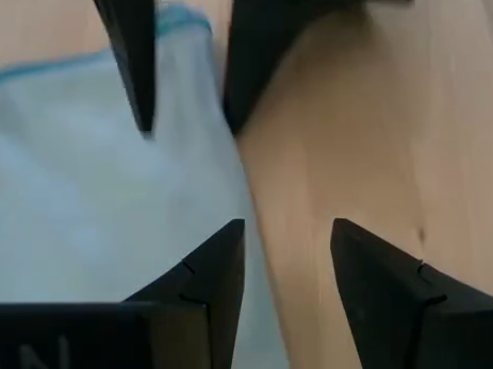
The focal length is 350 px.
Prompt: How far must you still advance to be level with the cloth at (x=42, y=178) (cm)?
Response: 8.2 cm.

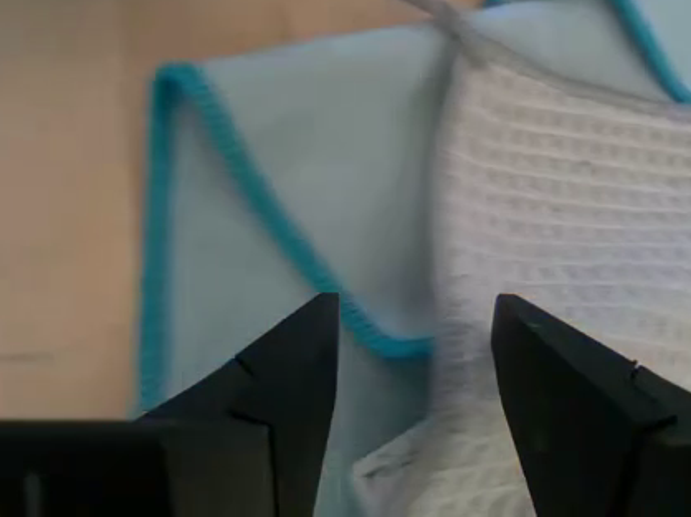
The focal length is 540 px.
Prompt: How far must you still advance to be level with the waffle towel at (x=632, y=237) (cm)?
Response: 5.1 cm.

